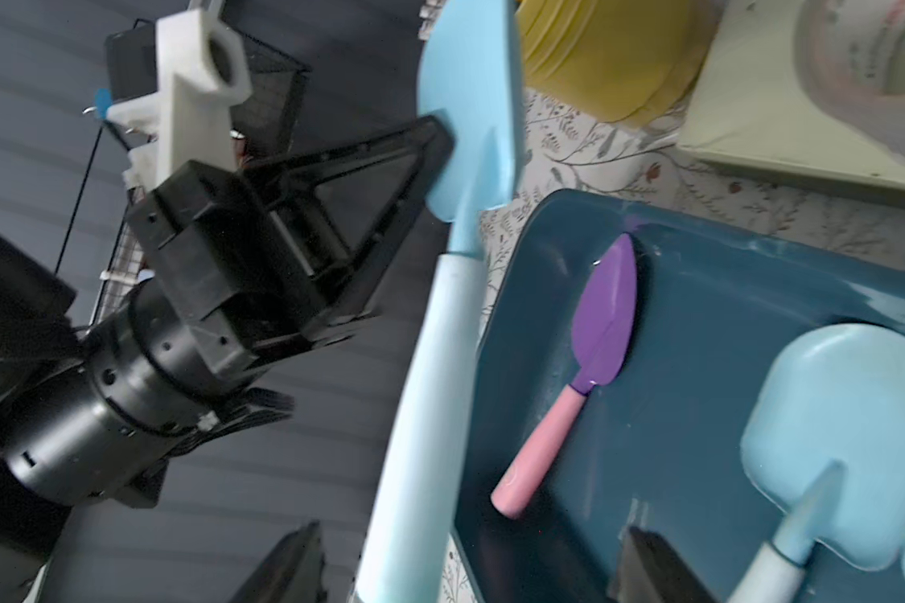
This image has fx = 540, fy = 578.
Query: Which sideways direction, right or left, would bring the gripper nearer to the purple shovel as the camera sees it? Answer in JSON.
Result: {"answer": "right"}
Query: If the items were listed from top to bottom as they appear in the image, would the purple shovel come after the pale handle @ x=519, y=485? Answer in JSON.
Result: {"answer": "no"}
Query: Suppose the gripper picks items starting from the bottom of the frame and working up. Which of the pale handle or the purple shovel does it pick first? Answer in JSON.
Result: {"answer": "the pale handle"}
